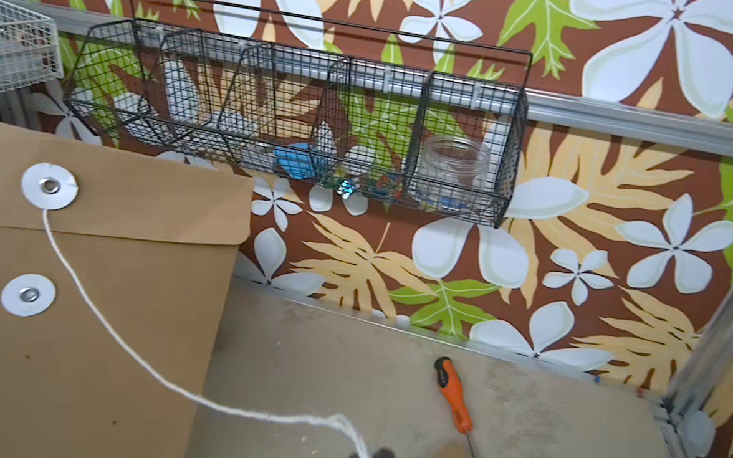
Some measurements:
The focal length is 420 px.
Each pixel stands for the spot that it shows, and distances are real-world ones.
> How far are the point at x=144, y=187 and the point at x=389, y=140 from each other? No need to be exact.
roughly 0.42m
> is the top button at x=49, y=187 nearer to camera compared to the point at x=341, y=384
Yes
> The bottom button at x=28, y=294 — depth? No need to be exact.
Somewhere near 0.23m.
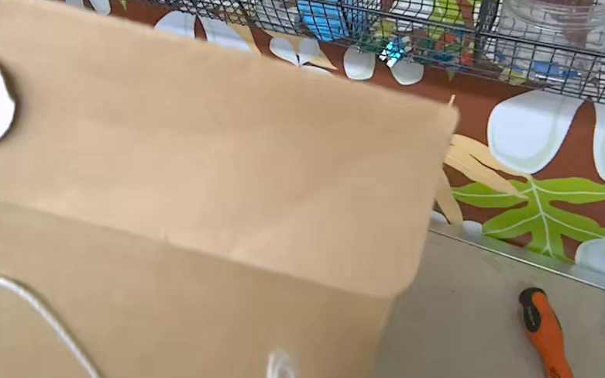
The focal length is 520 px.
> How far are the point at x=563, y=206 and the point at x=340, y=201 from each other? No need to be exact.
roughly 0.60m
> is the point at x=469, y=309 nearer to camera compared to the point at x=197, y=361
No
> The point at x=24, y=343 — depth? No need to be exact.
Somewhere near 0.14m.
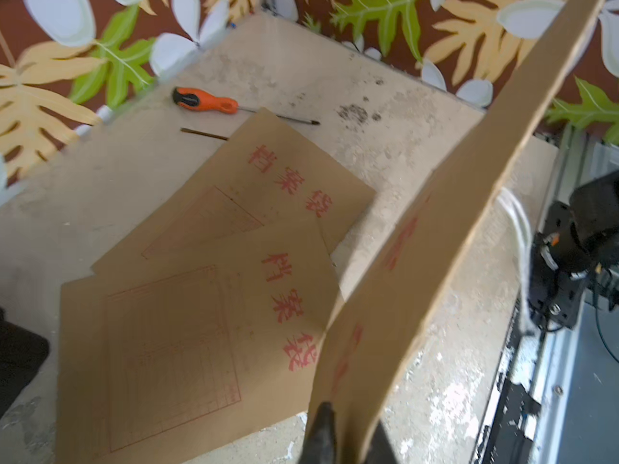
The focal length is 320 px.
> How far are the point at x=242, y=198 and the point at x=123, y=324 from each other? No need to be exact.
roughly 0.22m
> is the point at x=577, y=192 nearer to camera compared to the point at x=514, y=222
Yes
> The point at x=123, y=324 — depth? No need to be exact.
Somewhere near 0.43m.
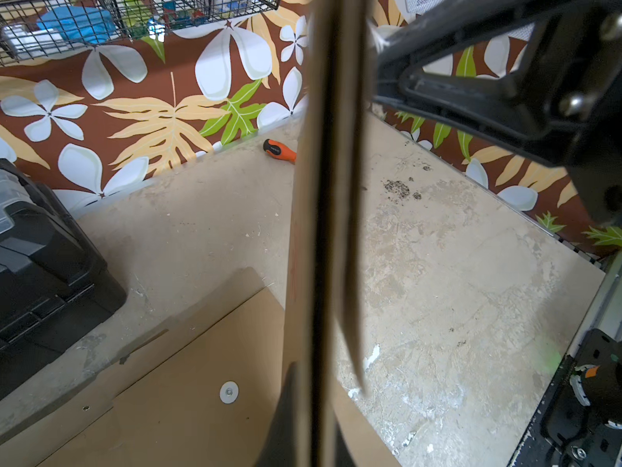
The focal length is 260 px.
> How far are the point at x=63, y=311 and the orange-handled screwdriver at x=278, y=150 from each other? No need to be exact.
roughly 0.45m
> is the orange-handled screwdriver at x=278, y=150 nearer to camera compared to the point at x=107, y=397
No
> The point at x=154, y=345 — depth? No need to be exact.
Somewhere near 0.37m.
